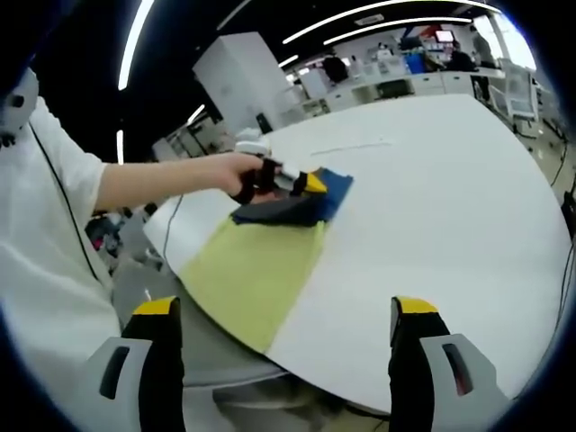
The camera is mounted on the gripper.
Judging from the image, how far is the yellow template located at [252, 274] from the spot at pixel [364, 277] (cm)? Answer: 20.2 cm
Can you tell me whether the spot at pixel [337, 267] or the yellow template located at [252, 274] is closer to the camera? Answer: The spot at pixel [337, 267]
Tell me how far into the scene the spot at pixel [231, 259] sits, measured from the camera. Give it in cm. Answer: 40.7 cm
distance from camera to the spot at pixel [337, 258] (cm)? Answer: 27.9 cm
Estimate how far from the lens the spot at pixel [269, 346] is. Give it in cm. Answer: 21.4 cm
Does the gap between the lens and the spot at pixel [290, 298] exceed 50 cm? Write 1 for yes and 0 for no. Answer: 0
Could you estimate how far the spot at pixel [364, 277] is from the camera (cm)? Answer: 23.1 cm
